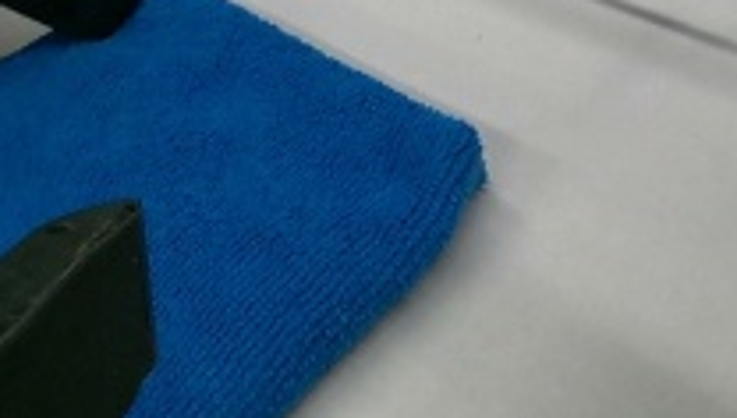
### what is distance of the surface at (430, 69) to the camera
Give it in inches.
7.8 inches or so.

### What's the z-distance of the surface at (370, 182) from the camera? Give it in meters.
Somewhere near 0.174 meters.

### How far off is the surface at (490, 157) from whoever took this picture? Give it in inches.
I'd say 7.0 inches.

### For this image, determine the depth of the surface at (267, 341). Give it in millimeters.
Close to 159 millimeters.

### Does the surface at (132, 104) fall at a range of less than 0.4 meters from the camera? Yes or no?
yes

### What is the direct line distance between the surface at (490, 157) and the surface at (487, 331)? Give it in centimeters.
Around 4.4 centimeters.

